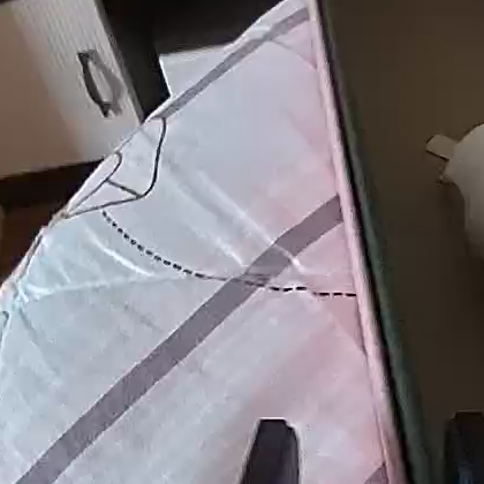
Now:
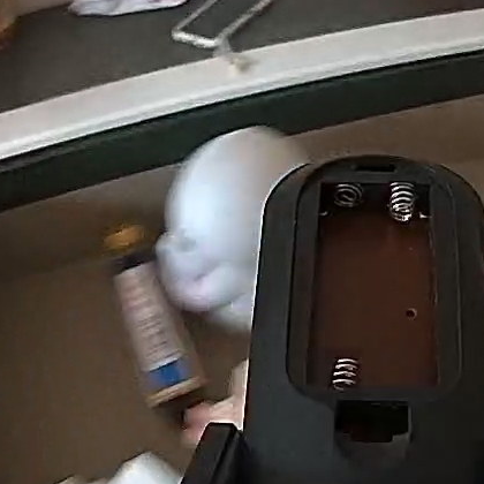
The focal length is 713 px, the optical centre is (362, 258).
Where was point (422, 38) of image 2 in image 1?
out of view
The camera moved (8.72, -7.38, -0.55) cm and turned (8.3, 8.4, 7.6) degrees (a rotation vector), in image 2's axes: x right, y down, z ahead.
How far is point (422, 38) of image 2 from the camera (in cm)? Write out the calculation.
In image 1: out of view, so can't triangulate
Estimated depth ≈ 94.8 cm
